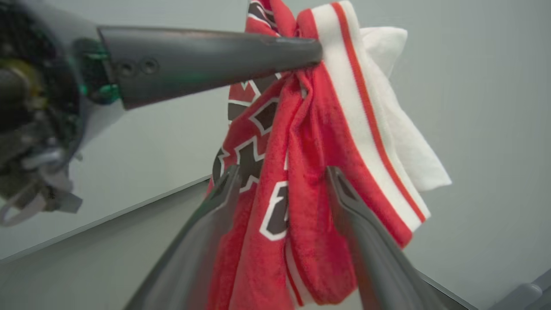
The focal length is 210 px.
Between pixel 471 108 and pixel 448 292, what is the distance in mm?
509

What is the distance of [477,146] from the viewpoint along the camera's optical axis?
47.2 cm

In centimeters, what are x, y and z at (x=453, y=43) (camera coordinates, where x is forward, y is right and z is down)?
(44.4, 38.2, -27.5)

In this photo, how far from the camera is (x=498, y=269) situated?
1.646 feet

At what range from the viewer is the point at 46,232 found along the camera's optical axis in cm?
45.1

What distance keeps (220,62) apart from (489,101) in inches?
23.63

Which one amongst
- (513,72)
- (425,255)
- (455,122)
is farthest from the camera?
(425,255)

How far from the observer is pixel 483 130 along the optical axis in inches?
17.98

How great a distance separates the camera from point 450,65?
1.509ft

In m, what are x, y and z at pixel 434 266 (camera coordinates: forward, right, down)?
(0.602, 0.455, 0.270)

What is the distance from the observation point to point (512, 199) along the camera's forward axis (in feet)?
1.487

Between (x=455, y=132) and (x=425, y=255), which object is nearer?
(x=455, y=132)

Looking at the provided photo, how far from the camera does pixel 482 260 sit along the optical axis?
0.520 meters

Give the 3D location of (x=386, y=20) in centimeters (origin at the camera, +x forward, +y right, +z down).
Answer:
(50.3, 26.6, -36.1)

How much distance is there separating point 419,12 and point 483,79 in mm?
199

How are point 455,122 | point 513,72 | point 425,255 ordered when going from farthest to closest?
point 425,255, point 455,122, point 513,72

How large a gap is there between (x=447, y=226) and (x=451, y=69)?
0.386 metres

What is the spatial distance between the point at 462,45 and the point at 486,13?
6.6 cm

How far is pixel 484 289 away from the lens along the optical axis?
0.533 m

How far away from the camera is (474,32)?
0.417m

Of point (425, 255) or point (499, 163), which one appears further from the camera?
point (425, 255)

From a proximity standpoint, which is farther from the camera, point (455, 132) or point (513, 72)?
point (455, 132)

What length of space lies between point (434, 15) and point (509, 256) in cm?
58.1
